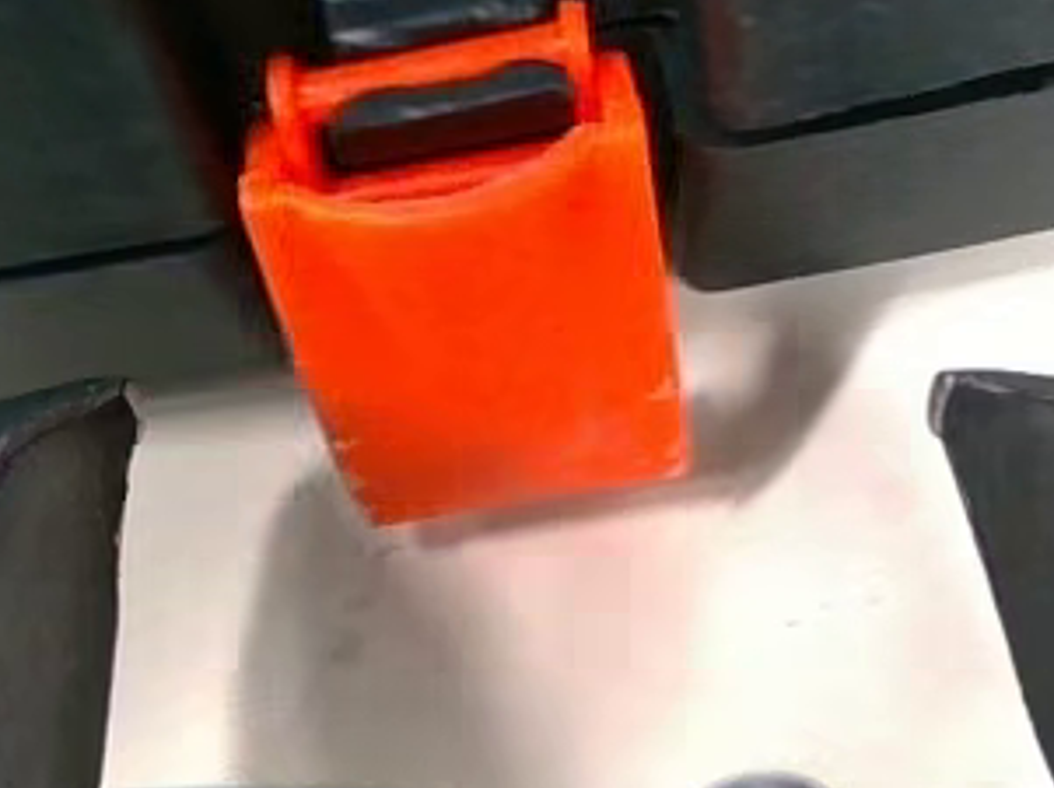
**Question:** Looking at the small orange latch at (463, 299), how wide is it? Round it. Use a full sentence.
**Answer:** The real width of the small orange latch at (463, 299) is roughly 0.03 m.

